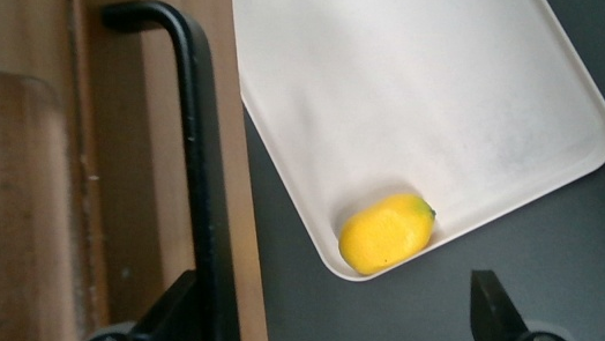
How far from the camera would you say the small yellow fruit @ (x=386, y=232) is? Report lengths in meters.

Approximately 0.351 m

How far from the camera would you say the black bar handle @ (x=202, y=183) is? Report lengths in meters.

Approximately 0.134 m

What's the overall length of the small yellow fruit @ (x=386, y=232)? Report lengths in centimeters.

Approximately 8.1 cm

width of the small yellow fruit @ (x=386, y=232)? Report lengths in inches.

Approximately 2.0 in

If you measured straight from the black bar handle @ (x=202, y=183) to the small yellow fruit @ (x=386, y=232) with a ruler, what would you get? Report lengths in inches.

Approximately 9.3 in

